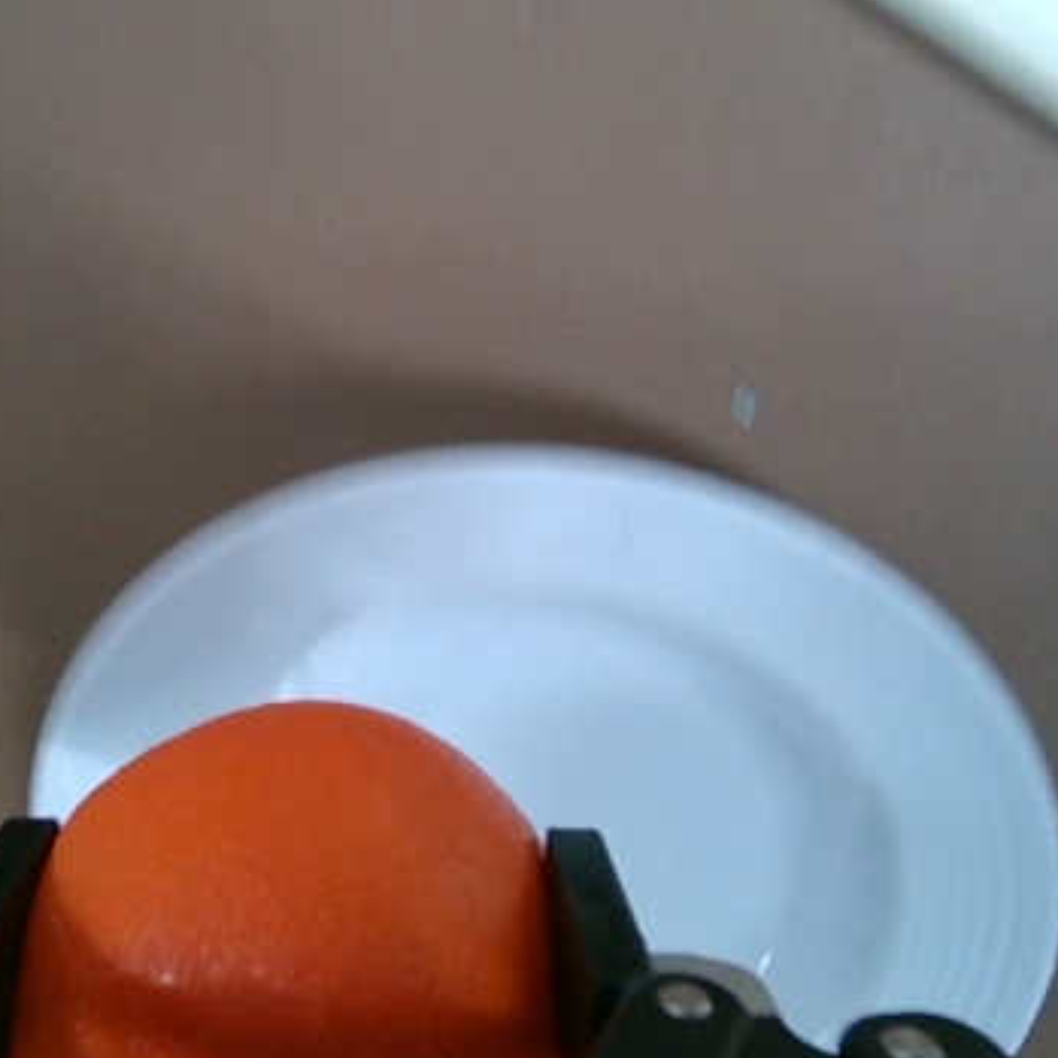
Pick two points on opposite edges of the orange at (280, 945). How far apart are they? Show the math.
True span ~ 6.1 cm
Edge pixels: (25, 945), (547, 945)
Span in the image = 547 - 25 = 522 px
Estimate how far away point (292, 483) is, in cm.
25.6
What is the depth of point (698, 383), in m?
0.235
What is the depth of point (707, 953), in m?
0.282
